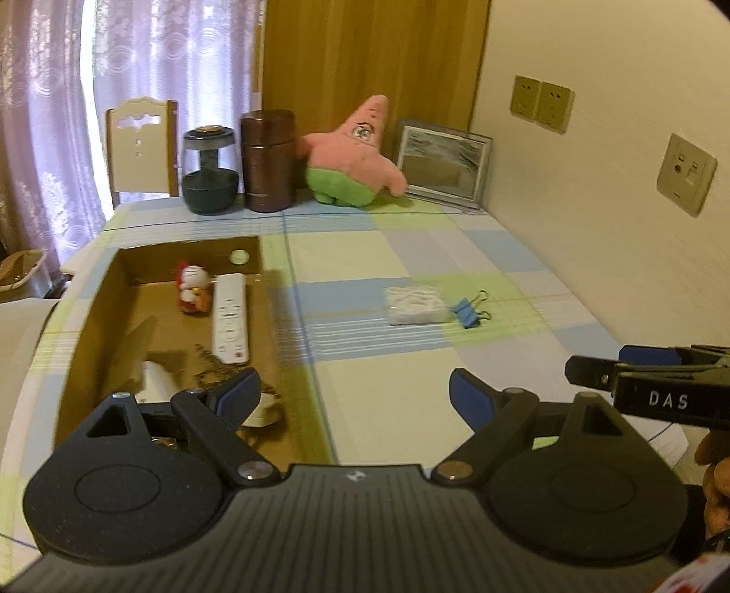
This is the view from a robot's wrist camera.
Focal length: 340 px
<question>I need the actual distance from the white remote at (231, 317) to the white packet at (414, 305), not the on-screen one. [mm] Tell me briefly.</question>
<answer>About 228mm, straight-line.</answer>
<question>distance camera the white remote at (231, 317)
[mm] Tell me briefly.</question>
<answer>I'd say 388mm.</answer>
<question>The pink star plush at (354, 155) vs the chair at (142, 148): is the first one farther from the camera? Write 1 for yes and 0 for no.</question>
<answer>0</answer>
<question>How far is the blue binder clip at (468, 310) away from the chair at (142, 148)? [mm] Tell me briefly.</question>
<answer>Somewhere around 1290mm.</answer>
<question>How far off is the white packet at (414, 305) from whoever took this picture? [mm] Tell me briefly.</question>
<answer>Somewhere near 429mm.</answer>
